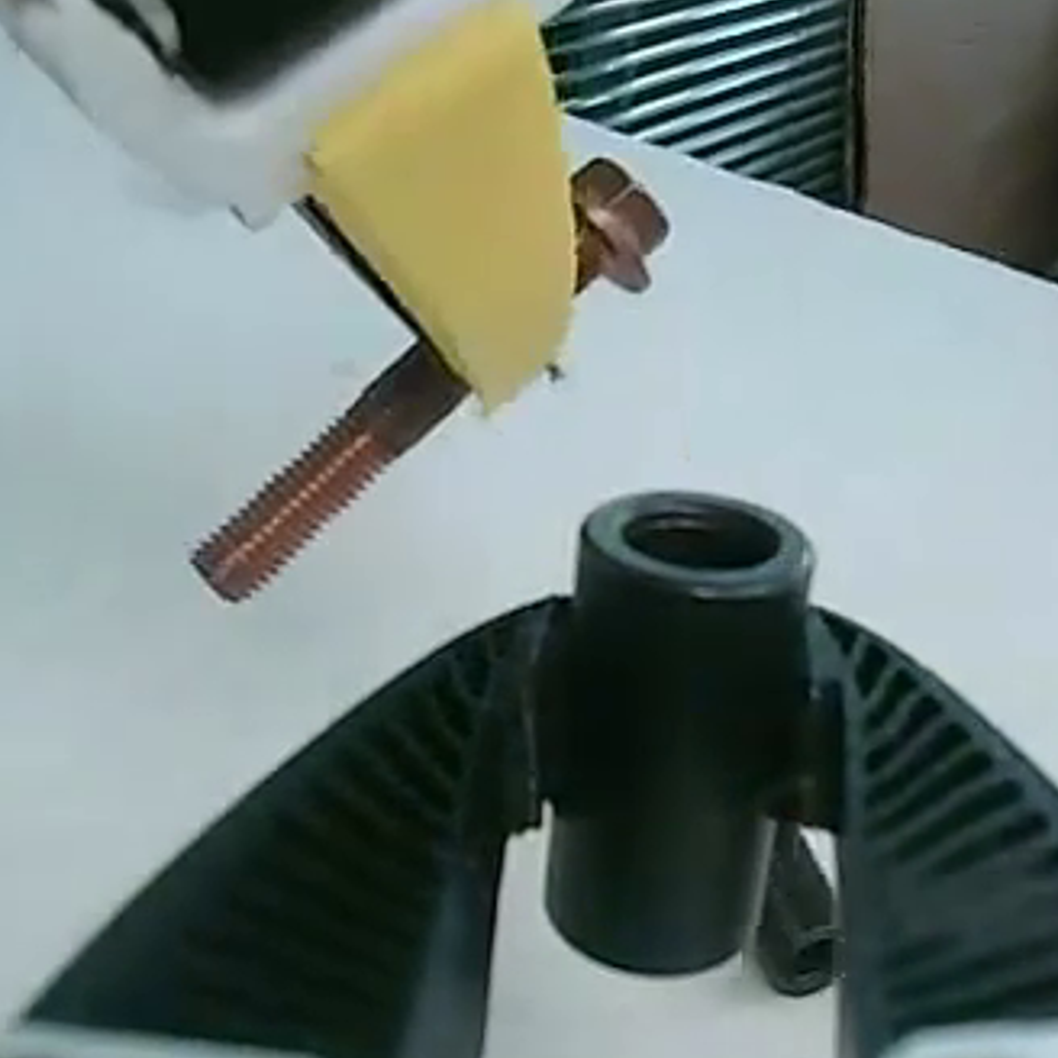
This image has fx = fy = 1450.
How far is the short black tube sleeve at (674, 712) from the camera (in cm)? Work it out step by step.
Actual span ≈ 4.4 cm
Opposite edges: (669, 976), (680, 492)
Span in pixels = √((680 − 669)² + (976 − 492)²) = 484 px
Distance = focal length × actual span ÷ span in pixels = 1450 × 4.4 ÷ 484 = 13.2 cm
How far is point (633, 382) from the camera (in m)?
0.443
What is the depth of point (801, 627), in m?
0.127
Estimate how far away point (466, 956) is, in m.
0.100
